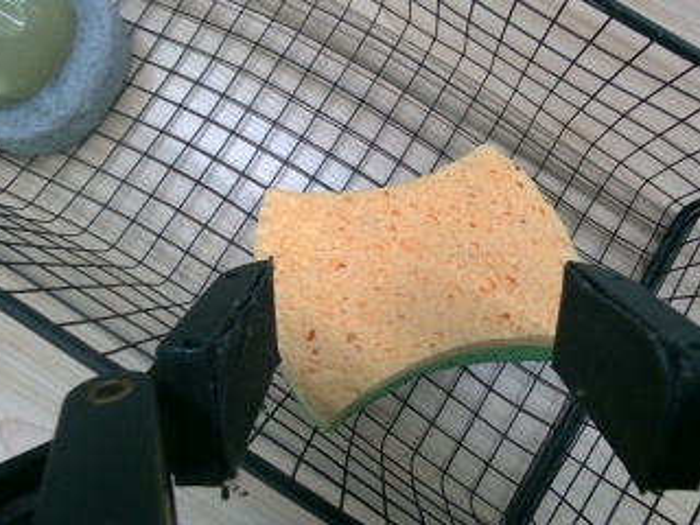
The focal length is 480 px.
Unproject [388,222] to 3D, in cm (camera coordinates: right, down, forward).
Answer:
(1.3, -1.3, 15.2)

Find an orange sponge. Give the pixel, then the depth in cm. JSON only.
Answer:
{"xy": [410, 263], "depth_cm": 14.4}

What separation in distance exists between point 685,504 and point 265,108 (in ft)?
0.739

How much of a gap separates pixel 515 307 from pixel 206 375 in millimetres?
95

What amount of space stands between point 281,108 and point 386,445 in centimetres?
14.2

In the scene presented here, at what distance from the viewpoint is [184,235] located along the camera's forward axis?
196 mm

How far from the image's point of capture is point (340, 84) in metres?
0.201

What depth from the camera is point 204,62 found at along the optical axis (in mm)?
206

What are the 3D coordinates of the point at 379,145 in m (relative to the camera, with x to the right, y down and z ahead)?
(0.013, -0.049, 0.197)

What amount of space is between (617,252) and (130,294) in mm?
195

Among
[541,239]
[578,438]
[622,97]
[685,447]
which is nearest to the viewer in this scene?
[685,447]

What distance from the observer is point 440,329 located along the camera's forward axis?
0.137 m

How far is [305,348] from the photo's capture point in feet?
0.403

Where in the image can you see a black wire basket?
(243,121)

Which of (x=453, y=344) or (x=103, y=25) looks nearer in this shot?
(x=453, y=344)

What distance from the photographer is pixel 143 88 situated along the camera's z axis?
20.5 centimetres

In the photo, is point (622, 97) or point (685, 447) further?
point (622, 97)

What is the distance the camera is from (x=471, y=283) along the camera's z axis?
14.5 centimetres

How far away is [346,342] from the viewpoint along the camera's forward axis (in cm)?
12.4
